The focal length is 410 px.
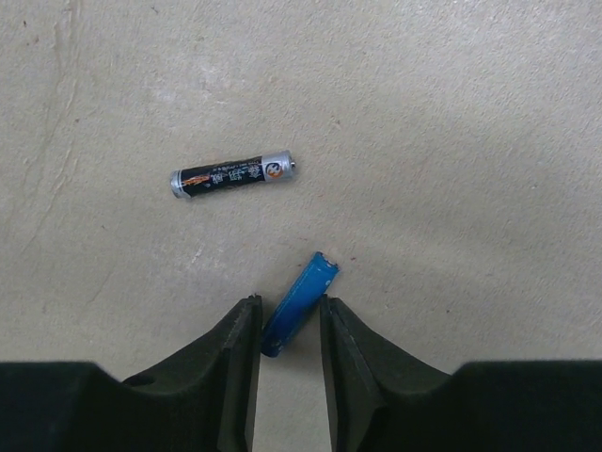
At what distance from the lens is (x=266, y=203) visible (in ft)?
0.48

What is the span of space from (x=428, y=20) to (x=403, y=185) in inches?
2.10

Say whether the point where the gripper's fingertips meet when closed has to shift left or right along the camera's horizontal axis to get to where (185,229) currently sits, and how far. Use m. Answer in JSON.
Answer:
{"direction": "left", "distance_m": 0.039}

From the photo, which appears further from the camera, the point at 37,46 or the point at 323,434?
the point at 323,434

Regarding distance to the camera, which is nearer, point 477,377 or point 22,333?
point 477,377

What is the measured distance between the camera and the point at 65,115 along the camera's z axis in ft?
0.48

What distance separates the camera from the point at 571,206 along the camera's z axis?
0.14 m

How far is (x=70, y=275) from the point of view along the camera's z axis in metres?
0.16

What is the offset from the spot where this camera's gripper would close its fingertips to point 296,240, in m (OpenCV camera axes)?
(0.002, -0.023, 0.002)

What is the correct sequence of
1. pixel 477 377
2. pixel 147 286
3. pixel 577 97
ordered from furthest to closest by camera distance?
pixel 147 286, pixel 577 97, pixel 477 377

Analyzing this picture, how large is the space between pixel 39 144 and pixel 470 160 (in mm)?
155

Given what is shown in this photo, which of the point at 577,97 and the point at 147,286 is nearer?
the point at 577,97

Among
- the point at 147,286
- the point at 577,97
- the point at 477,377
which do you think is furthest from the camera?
the point at 147,286

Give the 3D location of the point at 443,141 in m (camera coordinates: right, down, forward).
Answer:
(0.048, -0.028, 0.139)

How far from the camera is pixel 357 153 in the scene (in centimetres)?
14.2

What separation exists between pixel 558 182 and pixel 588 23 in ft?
0.16

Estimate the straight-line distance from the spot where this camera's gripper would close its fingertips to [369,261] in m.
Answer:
0.03

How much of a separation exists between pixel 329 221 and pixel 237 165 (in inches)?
1.50

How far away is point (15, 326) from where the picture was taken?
0.543 feet

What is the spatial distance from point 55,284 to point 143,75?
89mm

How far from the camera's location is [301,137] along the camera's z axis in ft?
0.47

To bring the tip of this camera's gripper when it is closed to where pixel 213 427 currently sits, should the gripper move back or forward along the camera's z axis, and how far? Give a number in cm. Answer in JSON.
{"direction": "back", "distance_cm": 8.4}

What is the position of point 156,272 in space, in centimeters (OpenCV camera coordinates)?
(-5.6, 1.8, 15.6)

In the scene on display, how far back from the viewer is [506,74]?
0.438 ft

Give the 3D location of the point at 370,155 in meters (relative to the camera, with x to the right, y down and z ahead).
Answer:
(0.024, -0.024, 0.142)

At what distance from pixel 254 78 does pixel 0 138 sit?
3.89 inches

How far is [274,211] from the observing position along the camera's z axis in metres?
0.15
